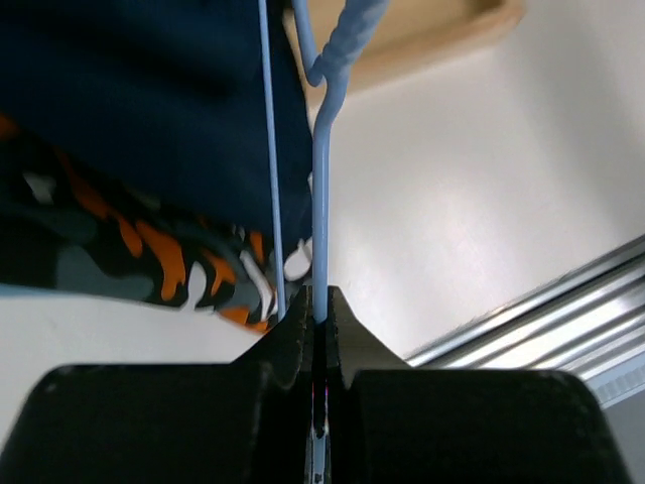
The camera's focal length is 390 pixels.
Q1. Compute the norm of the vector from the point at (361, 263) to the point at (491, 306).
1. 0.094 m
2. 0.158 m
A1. 2.

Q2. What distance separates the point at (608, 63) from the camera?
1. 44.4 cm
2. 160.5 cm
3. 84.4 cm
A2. 1.

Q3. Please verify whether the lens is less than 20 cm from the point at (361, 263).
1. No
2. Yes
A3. 1.

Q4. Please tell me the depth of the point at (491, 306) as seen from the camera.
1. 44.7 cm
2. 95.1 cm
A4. 1.

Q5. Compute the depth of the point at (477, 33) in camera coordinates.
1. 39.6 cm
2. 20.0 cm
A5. 1.

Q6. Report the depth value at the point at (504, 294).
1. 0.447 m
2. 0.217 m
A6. 1.

